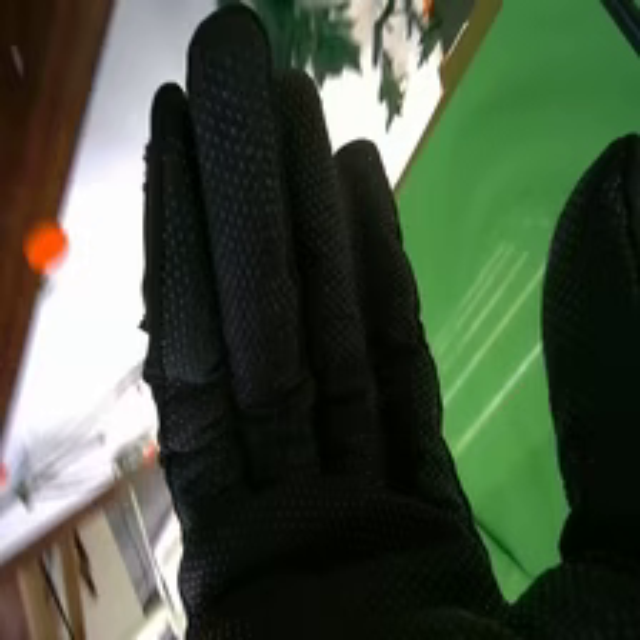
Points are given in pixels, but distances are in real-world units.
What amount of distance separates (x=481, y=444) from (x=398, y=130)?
114.8 centimetres

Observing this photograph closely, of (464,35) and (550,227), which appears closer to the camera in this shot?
(464,35)

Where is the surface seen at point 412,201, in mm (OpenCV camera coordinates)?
(361, -264, 1299)

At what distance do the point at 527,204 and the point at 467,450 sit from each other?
57.6 cm

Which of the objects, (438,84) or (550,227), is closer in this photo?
(438,84)

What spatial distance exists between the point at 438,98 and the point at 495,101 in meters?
0.906

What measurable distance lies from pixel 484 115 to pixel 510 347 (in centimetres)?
49.3

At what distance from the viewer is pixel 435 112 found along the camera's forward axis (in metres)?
0.444

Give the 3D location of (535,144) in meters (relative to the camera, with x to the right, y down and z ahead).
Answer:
(0.741, -0.340, 1.115)

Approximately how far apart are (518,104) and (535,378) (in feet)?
1.848

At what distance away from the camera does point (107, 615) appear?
1.894 meters

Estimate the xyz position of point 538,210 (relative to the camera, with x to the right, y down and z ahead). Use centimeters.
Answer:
(76.3, -21.5, 113.5)

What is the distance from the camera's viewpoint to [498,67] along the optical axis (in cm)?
113.6

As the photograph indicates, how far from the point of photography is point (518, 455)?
124.2 centimetres

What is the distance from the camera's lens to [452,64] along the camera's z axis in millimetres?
395

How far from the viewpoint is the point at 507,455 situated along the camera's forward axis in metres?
1.258

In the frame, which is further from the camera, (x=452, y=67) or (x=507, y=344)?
(x=507, y=344)

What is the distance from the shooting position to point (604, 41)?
3.376 ft

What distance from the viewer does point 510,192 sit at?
1.159m

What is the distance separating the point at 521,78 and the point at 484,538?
100.1cm

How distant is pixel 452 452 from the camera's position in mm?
1338
